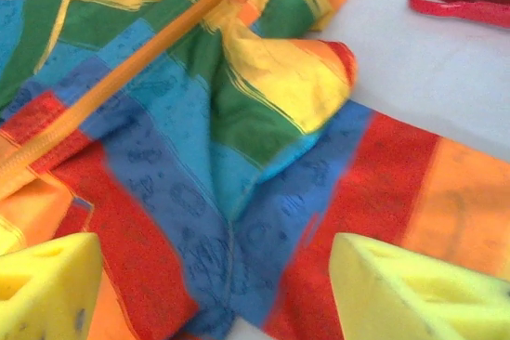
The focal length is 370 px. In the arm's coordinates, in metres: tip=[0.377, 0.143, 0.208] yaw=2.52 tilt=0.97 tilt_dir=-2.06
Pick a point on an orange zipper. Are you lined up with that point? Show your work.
Orange zipper: at (102, 85)
Where the gripper would land if it went straight down: (264, 293)
Error right in the image ≈ -0.133 m
Error up in the image ≈ 0.170 m
Image right, in the arm's axes = (cos(yaw), sin(yaw)) = (cos(2.52), sin(2.52)) = (-0.813, 0.582)
Image up, in the arm's axes = (-sin(yaw), cos(yaw)) = (-0.582, -0.813)
Move = error right × image right + error up × image up = -0.133 × (-0.813, 0.582) + 0.170 × (-0.582, -0.813) = (0.009, -0.216) m
Target = tip + move = (0.377, 0.143) + (0.009, -0.216) = (0.386, -0.073) m
Distance to move = √(0.009² + (-0.216)²) = 0.216 m
Lined up (within 0.02 m)? 0.216 ≥ 0.02, so no
